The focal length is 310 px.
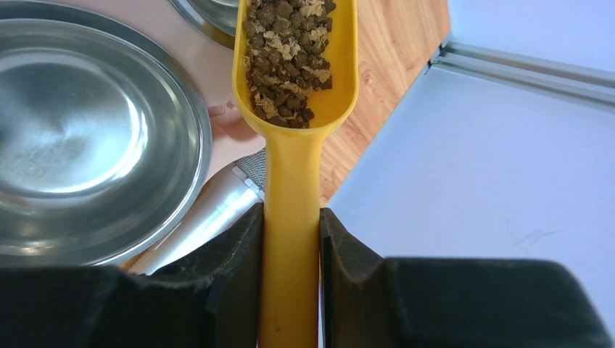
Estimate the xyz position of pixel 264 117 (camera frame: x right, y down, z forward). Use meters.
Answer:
(-0.019, -0.026, 0.148)

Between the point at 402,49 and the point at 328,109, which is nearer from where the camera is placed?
the point at 328,109

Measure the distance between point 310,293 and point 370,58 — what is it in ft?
0.936

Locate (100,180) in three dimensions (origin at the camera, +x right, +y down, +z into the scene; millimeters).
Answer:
(-124, 5, 188)

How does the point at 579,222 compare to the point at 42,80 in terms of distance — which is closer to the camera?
the point at 42,80

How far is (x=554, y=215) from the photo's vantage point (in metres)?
0.349

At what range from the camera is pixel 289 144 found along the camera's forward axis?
0.126m

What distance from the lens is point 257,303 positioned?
110mm

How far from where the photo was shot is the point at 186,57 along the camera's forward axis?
0.510ft

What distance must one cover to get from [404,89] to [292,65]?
0.957 ft

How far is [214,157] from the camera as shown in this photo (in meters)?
0.195

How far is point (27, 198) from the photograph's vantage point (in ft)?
0.545

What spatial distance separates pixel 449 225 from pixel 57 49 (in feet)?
1.355

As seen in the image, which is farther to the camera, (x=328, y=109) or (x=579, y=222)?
(x=579, y=222)

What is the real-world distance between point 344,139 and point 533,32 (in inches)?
10.28

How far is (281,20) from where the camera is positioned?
15.4 centimetres

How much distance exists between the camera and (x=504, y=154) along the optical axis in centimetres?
39.9

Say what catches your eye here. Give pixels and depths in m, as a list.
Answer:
- yellow scoop (294, 181): 0.122 m
